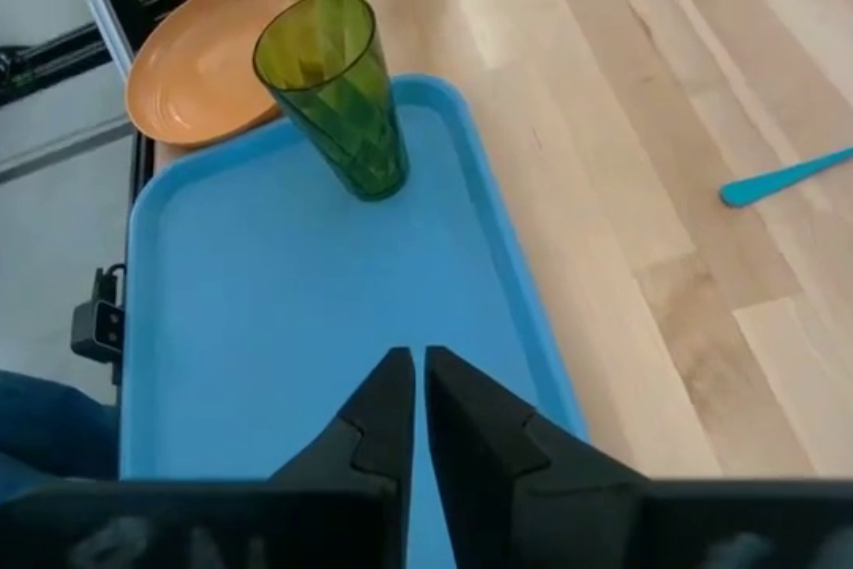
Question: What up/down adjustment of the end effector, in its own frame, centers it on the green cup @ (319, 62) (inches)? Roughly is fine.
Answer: up by 3 in

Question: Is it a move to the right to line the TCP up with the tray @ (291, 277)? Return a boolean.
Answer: false

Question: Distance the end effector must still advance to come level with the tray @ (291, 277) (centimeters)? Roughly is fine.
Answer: 35 cm

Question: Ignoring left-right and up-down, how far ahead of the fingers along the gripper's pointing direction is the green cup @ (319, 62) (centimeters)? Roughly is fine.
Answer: 34 cm

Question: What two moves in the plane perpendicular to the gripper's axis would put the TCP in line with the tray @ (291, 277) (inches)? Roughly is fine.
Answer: left by 3 in, down by 4 in

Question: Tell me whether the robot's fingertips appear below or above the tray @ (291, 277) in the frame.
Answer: below

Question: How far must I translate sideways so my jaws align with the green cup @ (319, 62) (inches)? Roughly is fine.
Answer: left by 2 in

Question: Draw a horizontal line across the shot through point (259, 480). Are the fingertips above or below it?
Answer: above

